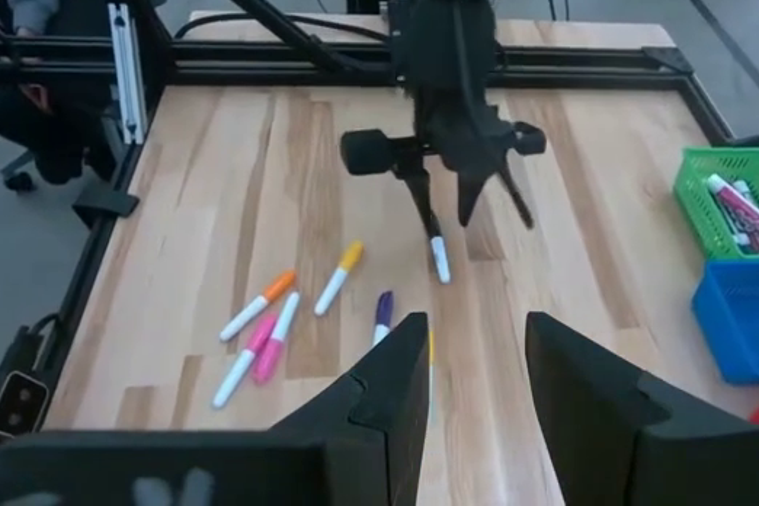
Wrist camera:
Should the gripper translate right or left in the image frame to increase separation from the yellow-capped marker at column 354, row 252?
[a] left
[b] right
Answer: [b]
What lateral direction should the gripper take to retreat from the purple-capped marker at column 387, row 300?
[a] left
[b] right
Answer: [b]
